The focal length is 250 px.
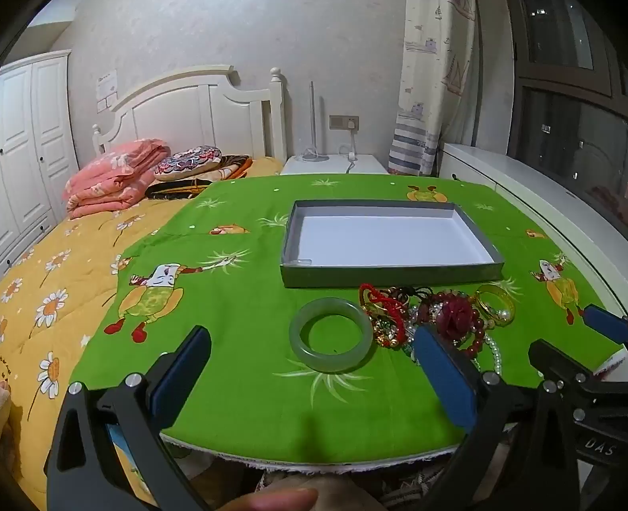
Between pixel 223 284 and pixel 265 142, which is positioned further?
pixel 265 142

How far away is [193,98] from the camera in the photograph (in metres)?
1.147

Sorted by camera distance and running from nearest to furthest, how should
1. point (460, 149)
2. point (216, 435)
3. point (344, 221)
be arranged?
point (216, 435) < point (344, 221) < point (460, 149)

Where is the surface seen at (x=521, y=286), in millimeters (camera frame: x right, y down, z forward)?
(298, 43, 256)

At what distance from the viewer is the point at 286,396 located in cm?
17.8

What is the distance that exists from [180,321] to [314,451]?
0.195 meters

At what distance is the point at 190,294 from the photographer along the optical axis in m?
0.275

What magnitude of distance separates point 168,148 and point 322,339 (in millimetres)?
1665

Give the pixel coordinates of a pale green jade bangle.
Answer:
[330,334]

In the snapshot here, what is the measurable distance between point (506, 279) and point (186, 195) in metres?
1.164

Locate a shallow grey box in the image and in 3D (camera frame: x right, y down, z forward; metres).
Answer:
(389, 276), at (0.086, 0.023, 0.271)

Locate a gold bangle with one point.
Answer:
(495, 301)

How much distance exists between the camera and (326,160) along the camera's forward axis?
1.294 m

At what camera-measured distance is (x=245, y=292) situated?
27.7 centimetres

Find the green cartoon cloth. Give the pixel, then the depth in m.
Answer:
(250, 387), 0.184 m

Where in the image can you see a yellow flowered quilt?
(55, 283)

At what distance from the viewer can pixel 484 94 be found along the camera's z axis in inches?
27.85

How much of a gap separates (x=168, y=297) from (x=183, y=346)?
0.227 metres

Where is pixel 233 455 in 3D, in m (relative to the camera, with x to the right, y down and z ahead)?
(-0.063, 0.156, 0.137)

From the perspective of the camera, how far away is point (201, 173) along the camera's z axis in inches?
40.82

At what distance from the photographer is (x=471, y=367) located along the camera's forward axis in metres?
0.069

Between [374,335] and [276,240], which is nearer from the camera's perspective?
[374,335]
